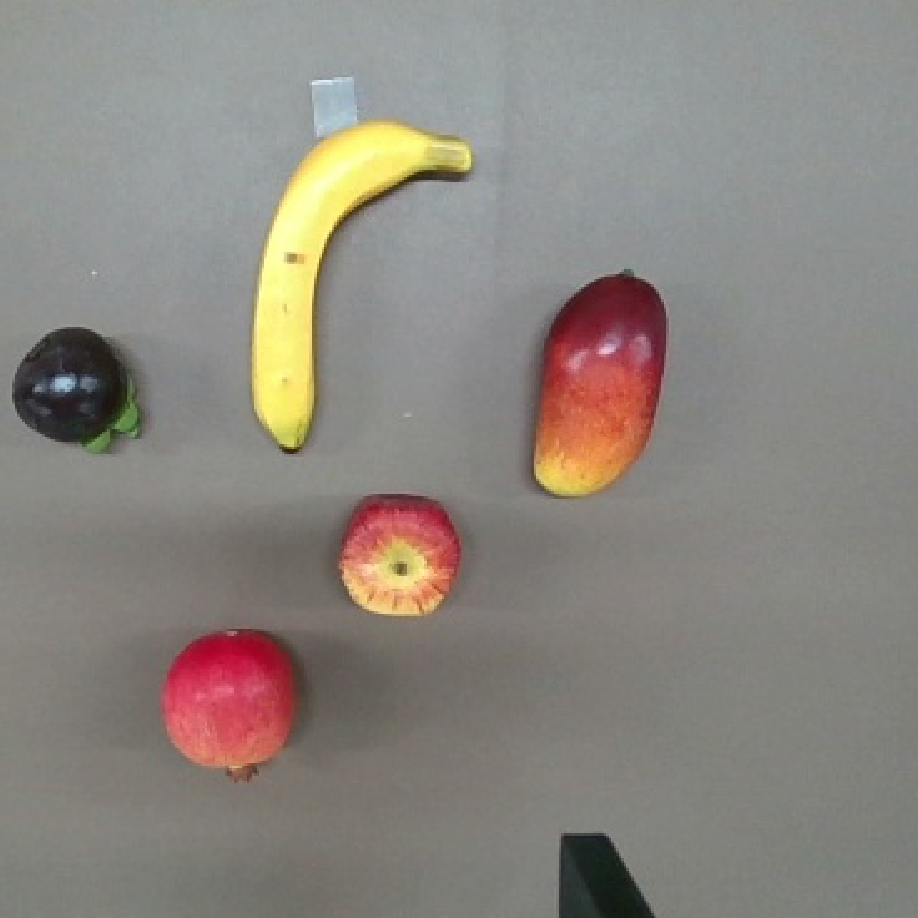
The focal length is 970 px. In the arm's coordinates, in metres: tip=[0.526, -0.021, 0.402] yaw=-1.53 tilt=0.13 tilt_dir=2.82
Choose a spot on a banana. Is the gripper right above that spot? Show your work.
Banana: pixel (360, 160)
Where the gripper would land: (355, 458)
Gap right in the image ≈ 0.006 m
Gap up in the image ≈ 0.161 m
Image right, in the arm's axes = (cos(yaw), sin(yaw)) = (cos(-1.53), sin(-1.53)) = (0.041, -0.999)
Image up, in the arm's axes = (-sin(yaw), cos(yaw)) = (0.999, 0.041)
Move = gap right · image right + gap up · image up = 0.006 · (0.041, -0.999) + 0.161 · (0.999, 0.041) = (0.161, 0.001) m
Target = tip + move = (0.526, -0.021) + (0.161, 0.001) = (0.687, -0.020) m
Distance to move = √(0.161² + 0.001²) = 0.161 m
Lined up (within 0.02 m)? 0.161 ≥ 0.02, so no
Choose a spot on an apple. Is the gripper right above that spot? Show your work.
Apple: pixel (402, 547)
Where the gripper would land: (355, 458)
Gap right in the image ≈ 0.026 m
Gap up in the image ≈ -0.039 m
Image right, in the arm's axes = (cos(yaw), sin(yaw)) = (cos(-1.53), sin(-1.53)) = (0.041, -0.999)
Image up, in the arm's axes = (-sin(yaw), cos(yaw)) = (0.999, 0.041)
Move = gap right · image right + gap up · image up = 0.026 · (0.041, -0.999) + (-0.039) · (0.999, 0.041) = (-0.038, -0.028) m
Target = tip + move = (0.526, -0.021) + (-0.038, -0.028) = (0.488, -0.049) m
Distance to move = √((-0.038)² + (-0.028)²) = 0.047 m
Lined up (within 0.02 m)? 0.047 ≥ 0.02, so no
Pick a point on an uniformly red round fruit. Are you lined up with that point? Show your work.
Uniformly red round fruit: pixel (230, 682)
Where the gripper would land: (355, 458)
Gap right in the image ≈ -0.068 m
Gap up in the image ≈ -0.113 m
Image right, in the arm's axes = (cos(yaw), sin(yaw)) = (cos(-1.53), sin(-1.53)) = (0.041, -0.999)
Image up, in the arm's axes = (-sin(yaw), cos(yaw)) = (0.999, 0.041)
Move = gap right · image right + gap up · image up = -0.068 · (0.041, -0.999) + (-0.113) · (0.999, 0.041) = (-0.116, 0.063) m
Target = tip + move = (0.526, -0.021) + (-0.116, 0.063) = (0.410, 0.042) m
Distance to move = √((-0.116)² + 0.063²) = 0.132 m
Lined up (within 0.02 m)? 0.132 ≥ 0.02, so no
